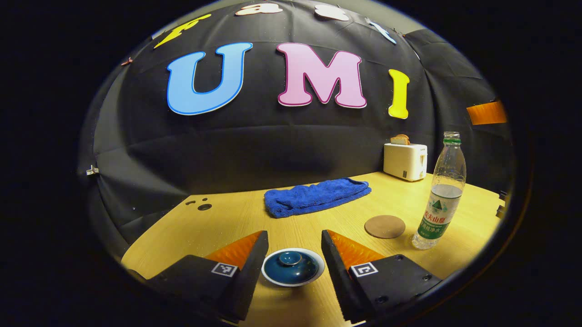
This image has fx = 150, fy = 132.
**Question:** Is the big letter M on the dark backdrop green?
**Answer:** No, it's pink

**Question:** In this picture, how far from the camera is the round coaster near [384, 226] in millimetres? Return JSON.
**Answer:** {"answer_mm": 232}

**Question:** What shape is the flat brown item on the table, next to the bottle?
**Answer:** Round, like a disc

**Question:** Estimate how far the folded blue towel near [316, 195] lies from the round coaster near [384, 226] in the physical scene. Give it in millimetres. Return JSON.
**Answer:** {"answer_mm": 219}

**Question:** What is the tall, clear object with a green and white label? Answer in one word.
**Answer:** Bottle

